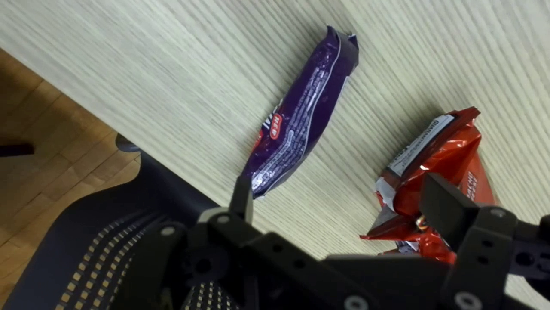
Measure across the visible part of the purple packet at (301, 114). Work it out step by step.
Physical size: about 3.4 cm
Opposite edges: (281, 101), (324, 130)
Apparent size = sqrt((324 - 281)^2 + (130 - 101)^2) = 52 px
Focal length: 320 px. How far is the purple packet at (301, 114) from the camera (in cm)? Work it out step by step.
Depth = focal length * physical size / apparent size = 320 * 3.4 / 52 = 20.9 cm
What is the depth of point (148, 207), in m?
0.417
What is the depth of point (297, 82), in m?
0.195
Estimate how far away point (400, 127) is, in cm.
23.9
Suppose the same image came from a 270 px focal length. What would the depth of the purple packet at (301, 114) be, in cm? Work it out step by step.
Depth = focal length * physical size / apparent size = 270 * 3.4 / 52 = 17.7 cm
